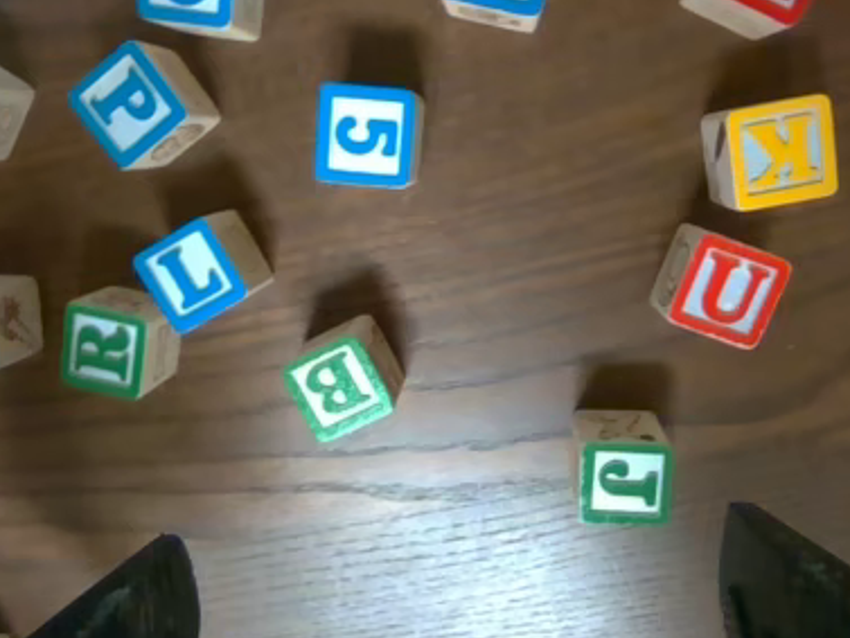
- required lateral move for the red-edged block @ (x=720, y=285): right
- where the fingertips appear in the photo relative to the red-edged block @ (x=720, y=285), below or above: below
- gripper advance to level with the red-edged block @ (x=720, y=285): 140 millimetres
